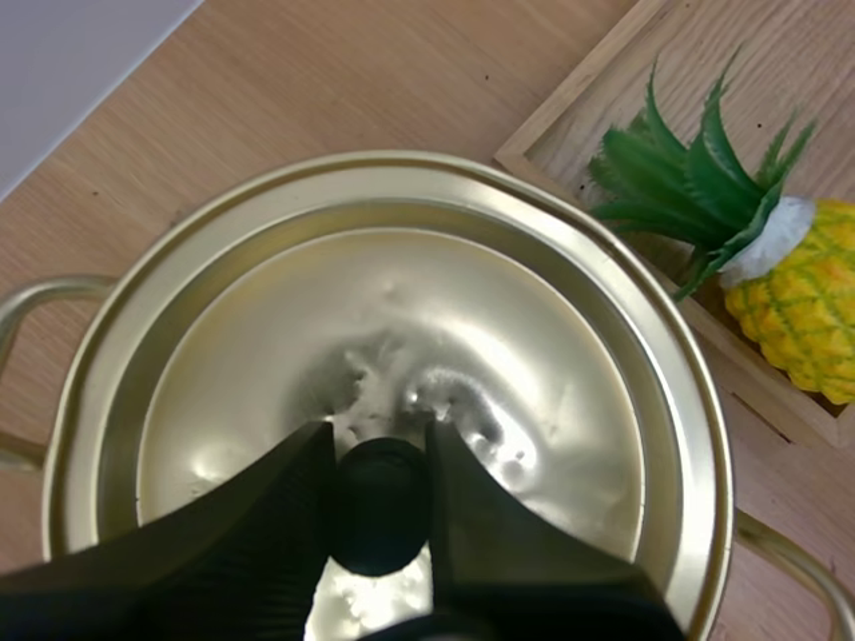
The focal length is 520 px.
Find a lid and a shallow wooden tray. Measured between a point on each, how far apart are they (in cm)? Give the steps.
Lid: pixel (361, 290), depth ~ 14.2 cm
Shallow wooden tray: pixel (796, 56), depth ~ 21.2 cm
Difference across the image ~ 19.7 cm
Depth difference = 21.2 - 14.2 = 7.0 cm
Straight-line distance = sqrt(difference across the image**2 + depth difference**2) = sqrt(19.7**2 + 7.0**2) = 20.9 cm
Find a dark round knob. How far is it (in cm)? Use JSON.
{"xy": [378, 494], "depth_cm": 11.6}
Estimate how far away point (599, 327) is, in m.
0.138
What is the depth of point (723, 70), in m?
0.212
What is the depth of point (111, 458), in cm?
13.4
